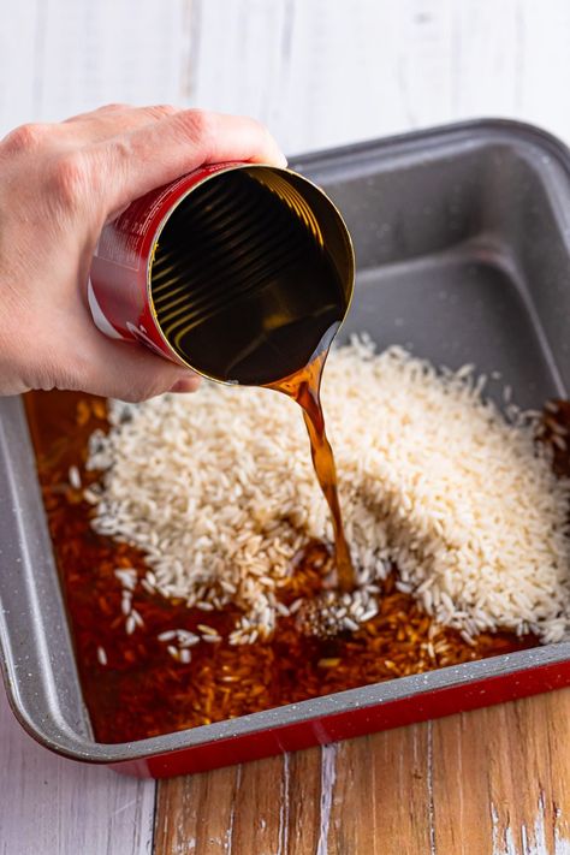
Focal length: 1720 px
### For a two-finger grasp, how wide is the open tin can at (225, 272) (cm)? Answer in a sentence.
I'd estimate 7.1 cm.

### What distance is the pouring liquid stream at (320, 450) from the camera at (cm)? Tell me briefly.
61.7 cm from the camera.

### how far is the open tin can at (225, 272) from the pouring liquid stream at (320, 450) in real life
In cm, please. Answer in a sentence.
It's about 8.6 cm.

